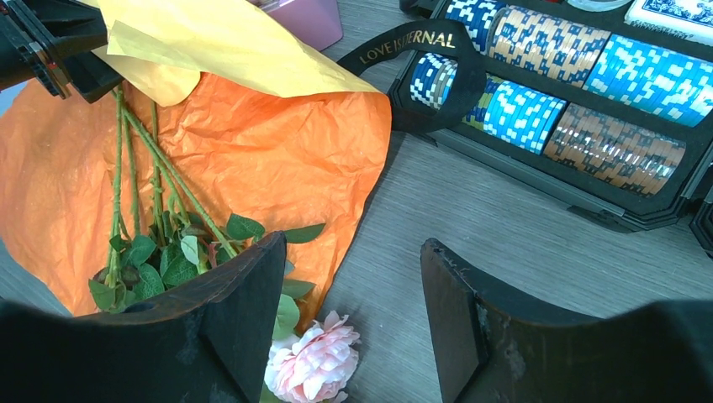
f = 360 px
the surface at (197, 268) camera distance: 339 mm
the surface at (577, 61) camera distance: 235 mm
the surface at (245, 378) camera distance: 98 mm
